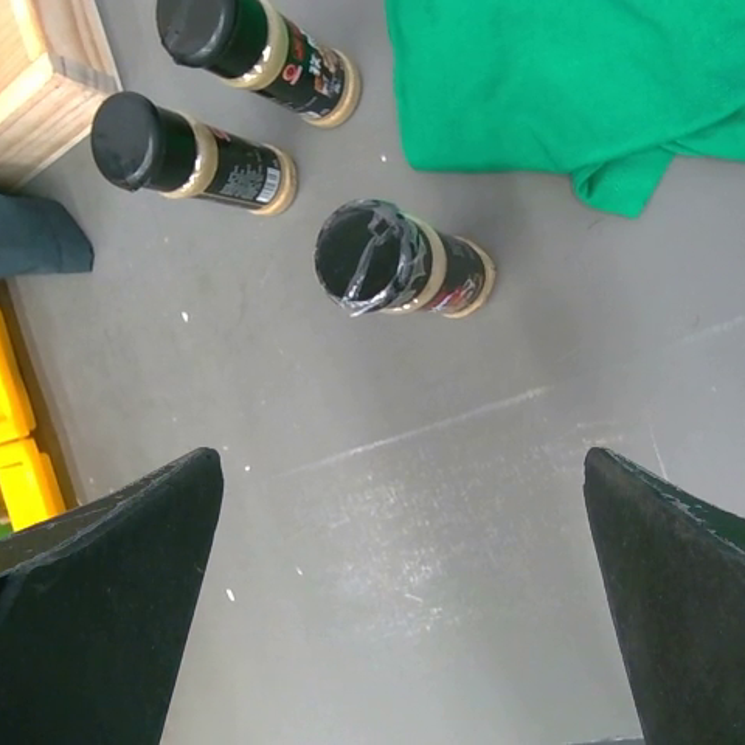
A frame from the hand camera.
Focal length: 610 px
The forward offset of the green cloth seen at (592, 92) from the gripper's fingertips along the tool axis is 18.4 cm.
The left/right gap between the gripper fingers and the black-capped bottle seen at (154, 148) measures 10.8 cm to the left.
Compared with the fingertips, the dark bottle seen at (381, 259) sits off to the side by 0.9 cm to the left.
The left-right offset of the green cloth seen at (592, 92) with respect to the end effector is 8.0 cm to the right.
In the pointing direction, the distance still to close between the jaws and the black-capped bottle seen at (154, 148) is 16.0 cm.
